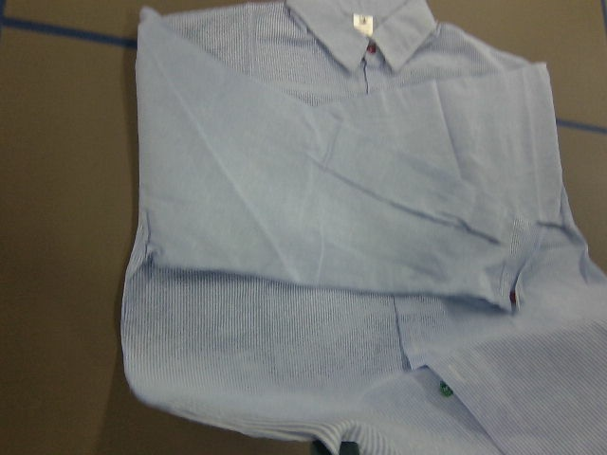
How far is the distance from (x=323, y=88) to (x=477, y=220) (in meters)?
0.22

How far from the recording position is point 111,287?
1.192 feet

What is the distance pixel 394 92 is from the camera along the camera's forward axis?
484 millimetres

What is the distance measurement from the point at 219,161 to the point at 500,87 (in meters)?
0.37

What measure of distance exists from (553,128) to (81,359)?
59.1 centimetres

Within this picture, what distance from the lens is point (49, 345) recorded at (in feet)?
1.10

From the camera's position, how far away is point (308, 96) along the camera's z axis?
0.45 meters

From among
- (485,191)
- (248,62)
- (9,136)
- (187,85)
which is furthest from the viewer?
(485,191)

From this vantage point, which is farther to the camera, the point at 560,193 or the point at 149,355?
the point at 560,193

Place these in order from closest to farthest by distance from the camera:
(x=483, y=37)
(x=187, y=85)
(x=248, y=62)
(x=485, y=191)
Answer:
(x=187, y=85), (x=248, y=62), (x=485, y=191), (x=483, y=37)

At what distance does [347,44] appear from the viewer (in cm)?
46.5

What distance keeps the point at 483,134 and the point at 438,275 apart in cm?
19.1

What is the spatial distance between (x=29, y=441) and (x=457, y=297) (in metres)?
0.40

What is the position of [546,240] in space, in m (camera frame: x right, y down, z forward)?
(0.291, 0.012, 0.529)

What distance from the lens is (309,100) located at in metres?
0.45

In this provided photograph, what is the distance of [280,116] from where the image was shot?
0.43 m

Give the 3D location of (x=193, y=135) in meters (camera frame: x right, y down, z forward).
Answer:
(-0.098, -0.085, 0.394)

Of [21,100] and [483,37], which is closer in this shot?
[21,100]

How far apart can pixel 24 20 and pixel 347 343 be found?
0.40 metres

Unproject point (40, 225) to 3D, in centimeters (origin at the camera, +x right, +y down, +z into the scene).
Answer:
(-20.8, -0.4, 34.7)

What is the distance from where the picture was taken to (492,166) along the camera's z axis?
521 millimetres

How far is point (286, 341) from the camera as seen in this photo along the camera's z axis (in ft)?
1.28

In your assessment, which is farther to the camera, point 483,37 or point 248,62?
point 483,37
